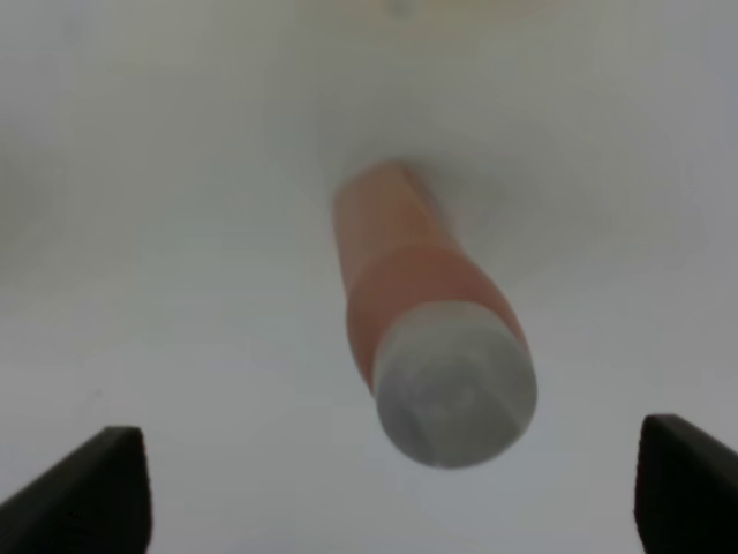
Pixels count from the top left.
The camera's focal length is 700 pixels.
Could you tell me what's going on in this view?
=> A salmon-coloured, bottle-like object with a pale grey end sits on a plain whitish surface. Dark gripper fingertips poke in at the two lower corners, and there are faint yellowish and brownish blurs near the edges.
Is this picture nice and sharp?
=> No, it's quite blurry
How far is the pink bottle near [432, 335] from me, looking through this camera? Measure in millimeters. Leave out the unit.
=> 139
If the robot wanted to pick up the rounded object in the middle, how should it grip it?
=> Gently, around its sides
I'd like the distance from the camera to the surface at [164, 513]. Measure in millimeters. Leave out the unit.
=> 273
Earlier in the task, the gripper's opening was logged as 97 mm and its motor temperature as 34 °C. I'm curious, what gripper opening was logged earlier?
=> 97 mm
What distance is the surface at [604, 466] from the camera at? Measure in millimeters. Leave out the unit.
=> 294
